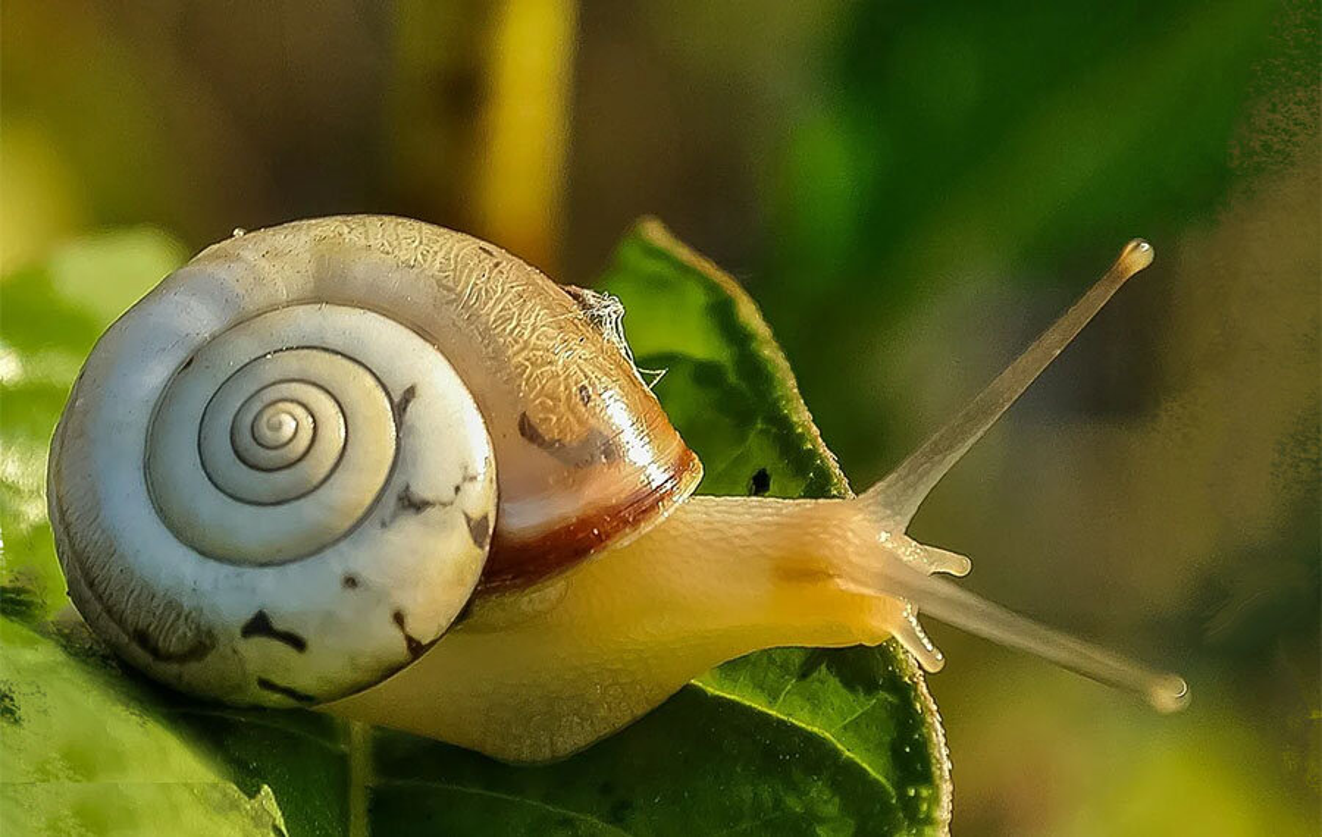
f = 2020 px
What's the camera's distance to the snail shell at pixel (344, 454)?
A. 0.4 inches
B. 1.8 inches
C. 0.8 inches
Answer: B. 1.8 inches
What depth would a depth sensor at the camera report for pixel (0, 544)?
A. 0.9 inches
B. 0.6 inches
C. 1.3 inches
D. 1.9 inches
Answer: D. 1.9 inches
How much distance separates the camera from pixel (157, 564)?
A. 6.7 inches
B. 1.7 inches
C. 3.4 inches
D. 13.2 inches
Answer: B. 1.7 inches
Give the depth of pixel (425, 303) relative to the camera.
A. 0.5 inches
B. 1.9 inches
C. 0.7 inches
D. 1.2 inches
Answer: B. 1.9 inches
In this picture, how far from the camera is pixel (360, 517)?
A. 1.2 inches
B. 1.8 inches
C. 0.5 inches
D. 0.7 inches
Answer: B. 1.8 inches
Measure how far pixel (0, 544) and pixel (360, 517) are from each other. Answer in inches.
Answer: 0.4 inches
